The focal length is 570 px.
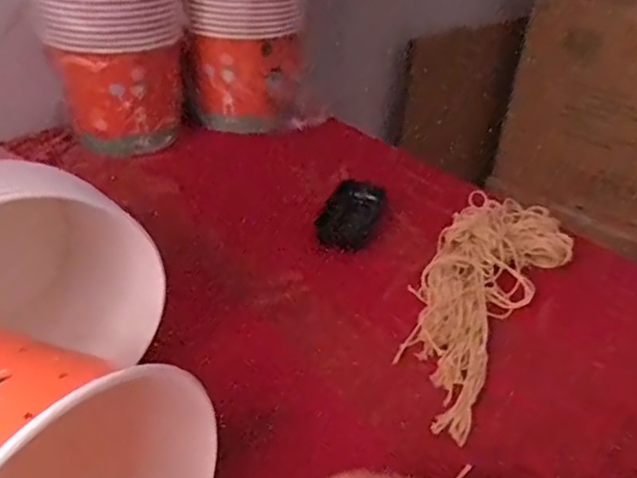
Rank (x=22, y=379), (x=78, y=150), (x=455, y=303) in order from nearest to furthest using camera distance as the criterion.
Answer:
(x=22, y=379) → (x=455, y=303) → (x=78, y=150)

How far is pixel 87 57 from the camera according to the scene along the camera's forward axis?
25.73 inches

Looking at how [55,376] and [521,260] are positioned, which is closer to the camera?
[55,376]

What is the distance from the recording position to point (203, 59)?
751 mm

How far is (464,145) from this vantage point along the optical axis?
940mm

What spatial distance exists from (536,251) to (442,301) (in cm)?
12.2

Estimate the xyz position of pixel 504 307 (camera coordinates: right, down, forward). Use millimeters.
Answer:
(164, 61, 507)

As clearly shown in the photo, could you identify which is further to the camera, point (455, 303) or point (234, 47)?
point (234, 47)

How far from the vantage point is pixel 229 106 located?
2.524 ft

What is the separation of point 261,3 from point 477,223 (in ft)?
1.294

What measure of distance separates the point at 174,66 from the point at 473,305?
0.456m

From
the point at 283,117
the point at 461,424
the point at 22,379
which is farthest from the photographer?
the point at 283,117

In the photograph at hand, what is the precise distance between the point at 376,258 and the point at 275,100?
30.6 centimetres

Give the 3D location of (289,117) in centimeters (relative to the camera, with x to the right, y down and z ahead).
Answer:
(-4.1, -17.4, 81.5)

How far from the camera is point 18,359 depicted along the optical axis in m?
0.243

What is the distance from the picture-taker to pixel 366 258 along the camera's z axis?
0.596 metres

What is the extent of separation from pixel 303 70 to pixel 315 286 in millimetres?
327

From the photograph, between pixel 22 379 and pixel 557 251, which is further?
pixel 557 251

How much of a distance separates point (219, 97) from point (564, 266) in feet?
1.577

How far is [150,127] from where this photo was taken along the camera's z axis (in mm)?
712

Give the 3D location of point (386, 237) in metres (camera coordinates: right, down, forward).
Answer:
(0.072, -0.002, 0.603)

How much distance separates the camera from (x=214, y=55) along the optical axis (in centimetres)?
73.3

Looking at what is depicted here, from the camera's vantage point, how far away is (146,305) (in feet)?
1.298
